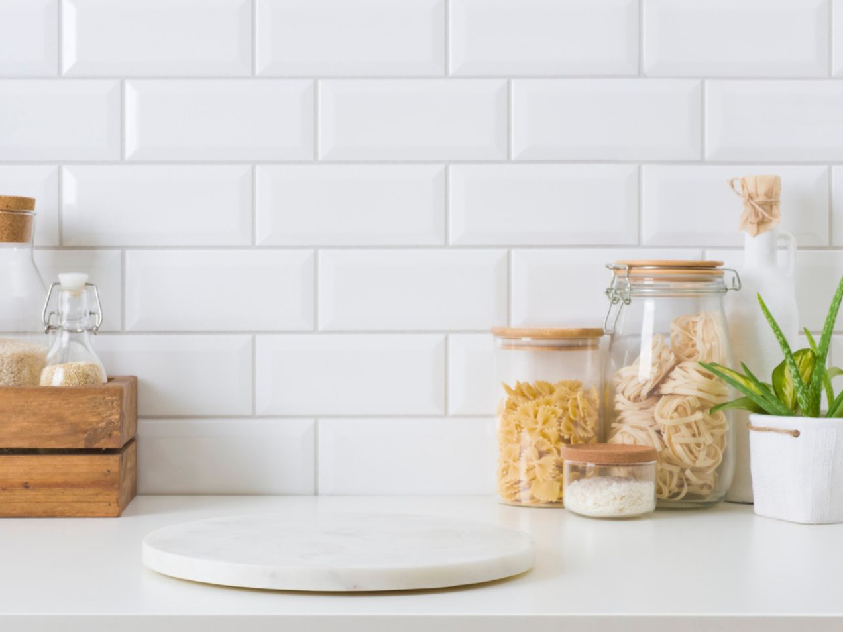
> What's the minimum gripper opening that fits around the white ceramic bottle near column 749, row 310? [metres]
0.06 m
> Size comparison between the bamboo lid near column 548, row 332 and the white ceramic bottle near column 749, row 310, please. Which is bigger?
the white ceramic bottle
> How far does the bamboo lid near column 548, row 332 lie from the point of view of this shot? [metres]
1.20 m
